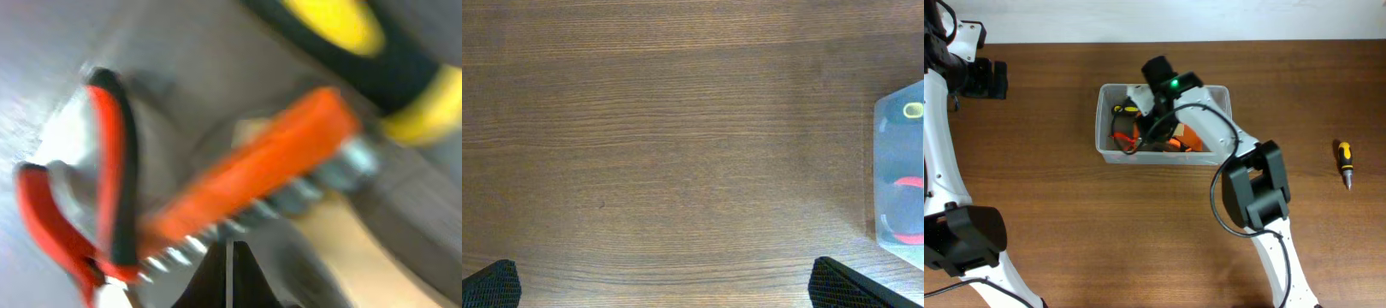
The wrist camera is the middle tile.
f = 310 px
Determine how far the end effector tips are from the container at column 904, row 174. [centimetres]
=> 30.0
